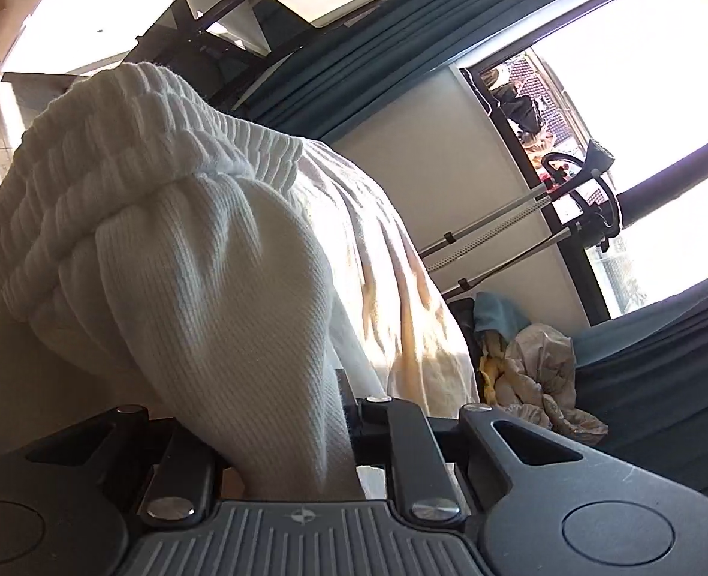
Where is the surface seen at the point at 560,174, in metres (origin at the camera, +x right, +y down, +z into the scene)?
(0.678, -0.356, 1.321)

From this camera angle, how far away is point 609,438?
5.467 ft

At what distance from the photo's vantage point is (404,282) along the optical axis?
1.711ft

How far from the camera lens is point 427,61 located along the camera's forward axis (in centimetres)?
149.9

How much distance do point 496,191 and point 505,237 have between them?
0.590 feet

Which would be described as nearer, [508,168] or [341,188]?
[341,188]

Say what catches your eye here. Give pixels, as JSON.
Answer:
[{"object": "cream sweatpants", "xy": [200, 290]}, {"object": "ribbed elastic cuff", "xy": [110, 169]}]

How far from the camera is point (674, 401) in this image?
5.025 ft

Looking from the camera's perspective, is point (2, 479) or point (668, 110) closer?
point (2, 479)

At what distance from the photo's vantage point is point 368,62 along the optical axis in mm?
1568

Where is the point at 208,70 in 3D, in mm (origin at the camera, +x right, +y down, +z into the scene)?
(-543, -840, 1525)

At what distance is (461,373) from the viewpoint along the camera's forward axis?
1.824 feet

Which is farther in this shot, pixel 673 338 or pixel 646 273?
pixel 646 273

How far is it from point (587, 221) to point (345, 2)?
37.25 inches

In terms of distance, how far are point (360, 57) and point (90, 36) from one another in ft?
3.490

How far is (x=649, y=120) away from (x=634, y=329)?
0.871m

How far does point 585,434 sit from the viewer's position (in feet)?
4.185

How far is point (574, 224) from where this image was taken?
4.153 feet
